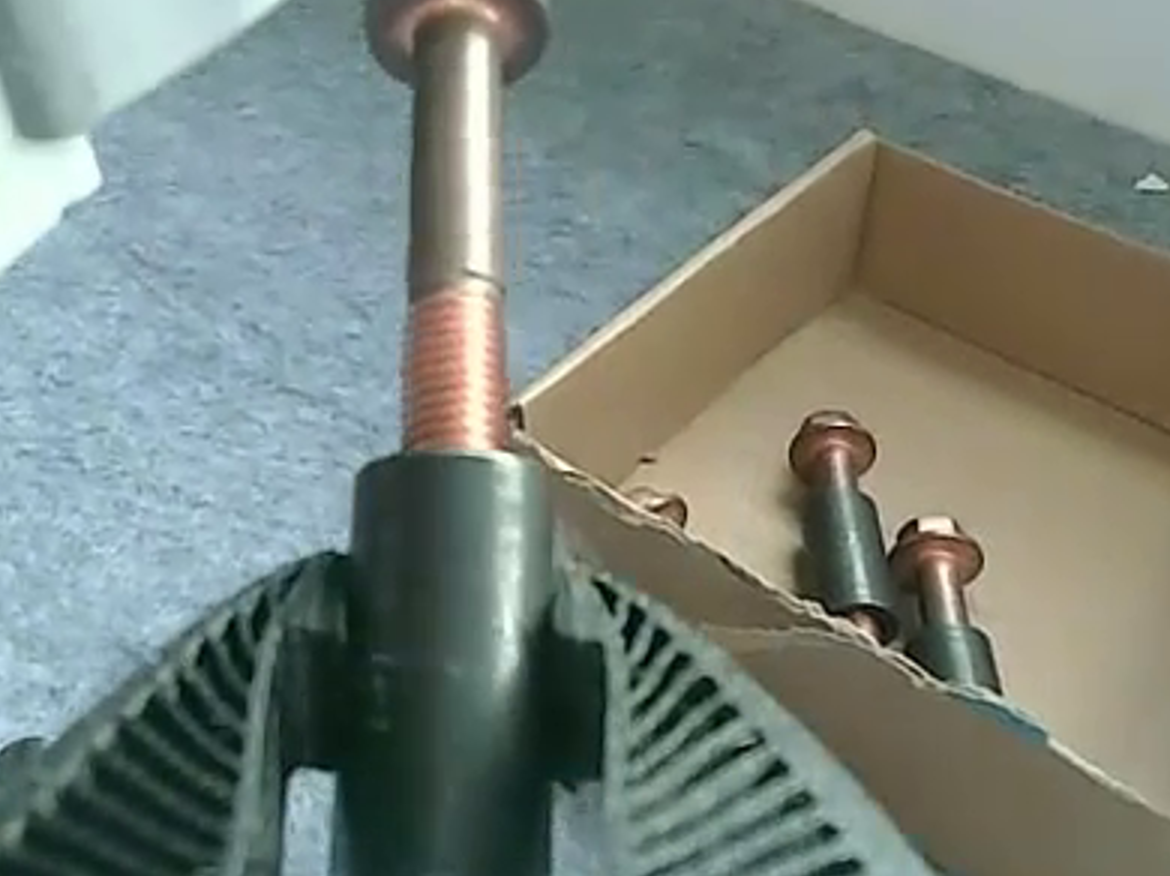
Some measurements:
Judging by the image, how wide do you think the bolt at (934, 556) is? about 0.019 meters
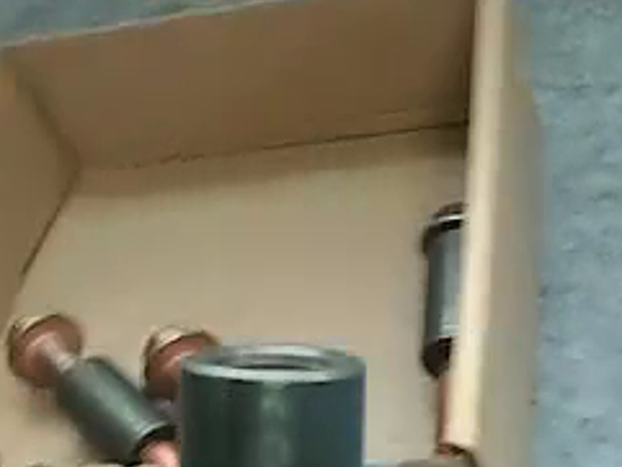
Judging by the image, how wide do you think the copper bolt at (42, 347) is? about 0.018 meters
